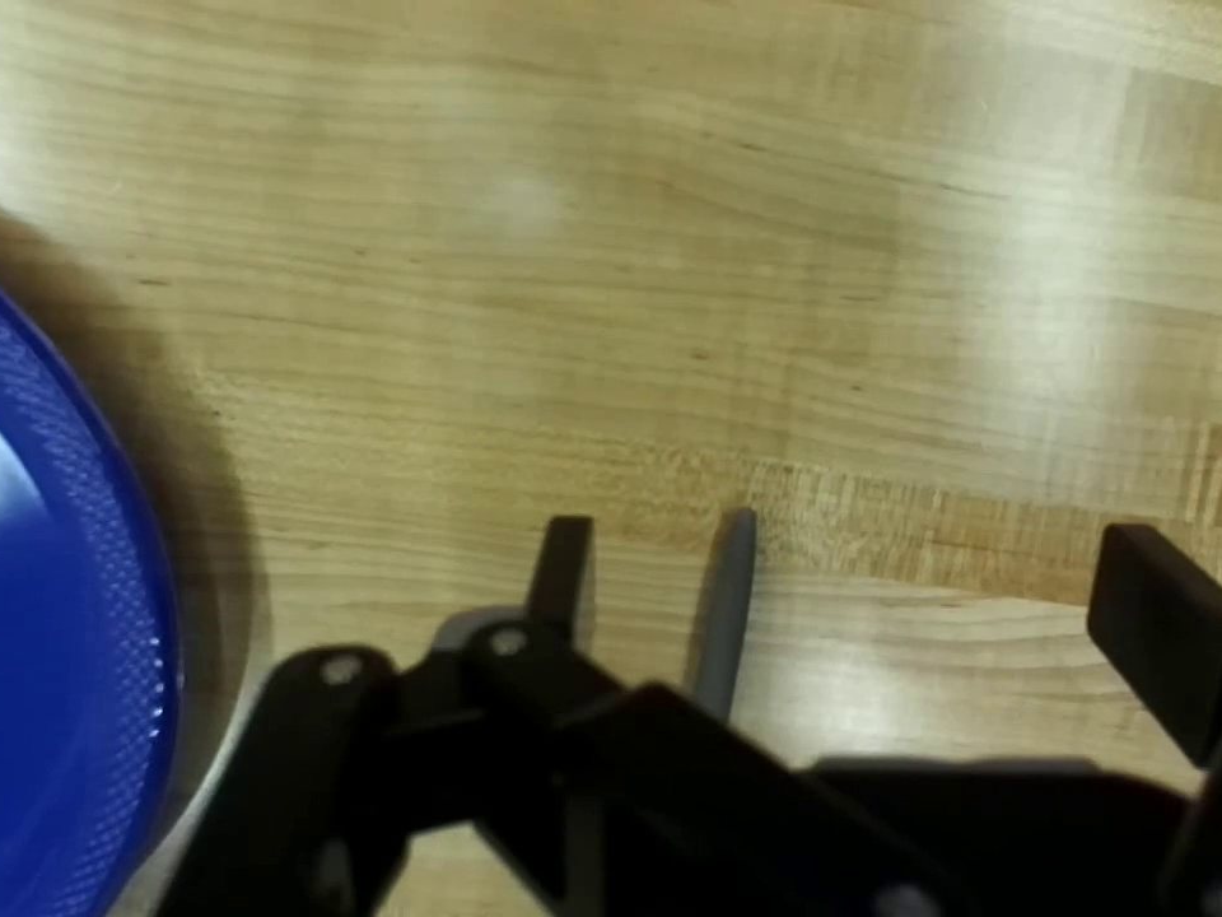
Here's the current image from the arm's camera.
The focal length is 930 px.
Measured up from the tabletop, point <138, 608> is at 2.4 centimetres.
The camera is 22.3 centimetres above the tabletop.
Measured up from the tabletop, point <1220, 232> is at 0.0 centimetres.
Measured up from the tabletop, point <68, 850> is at 1.6 centimetres.
